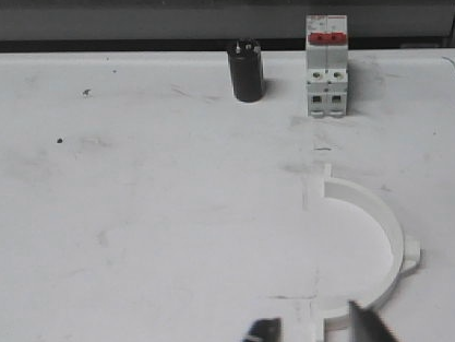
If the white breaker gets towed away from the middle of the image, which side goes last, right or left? left
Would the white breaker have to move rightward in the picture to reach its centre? no
